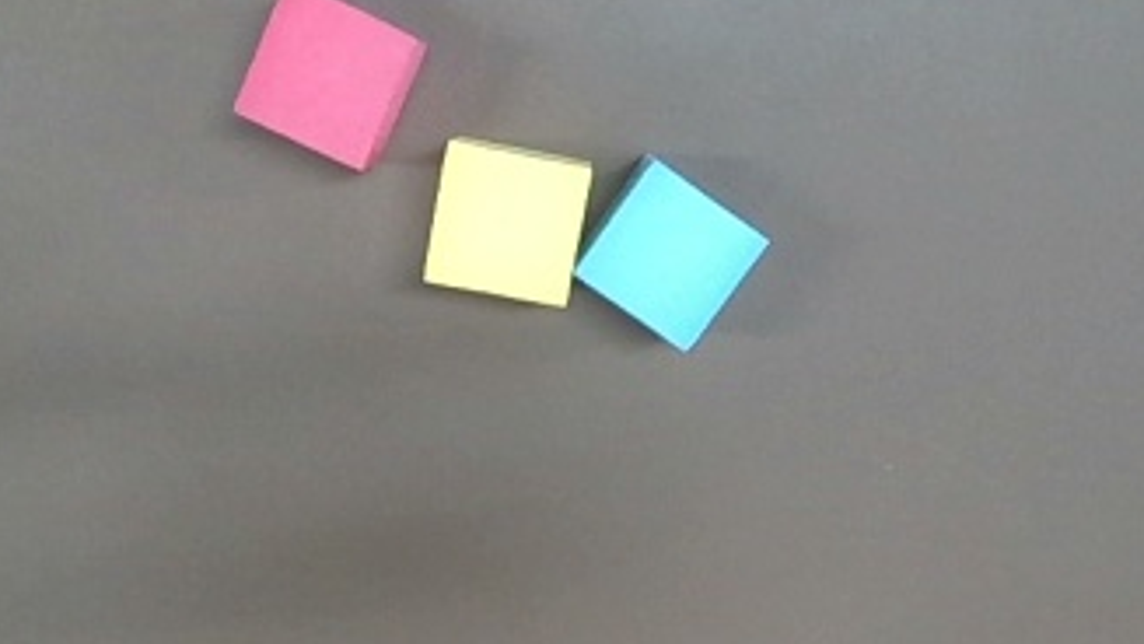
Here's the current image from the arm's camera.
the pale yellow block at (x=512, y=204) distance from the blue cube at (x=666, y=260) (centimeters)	7
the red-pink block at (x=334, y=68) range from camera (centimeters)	56
